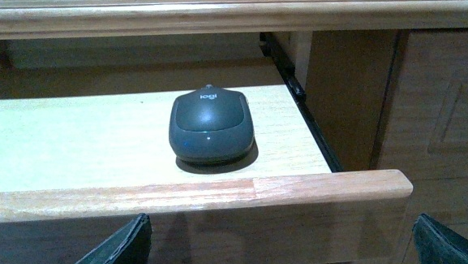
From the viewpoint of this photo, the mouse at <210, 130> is 208 millimeters away.
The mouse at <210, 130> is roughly 56 millimeters across.
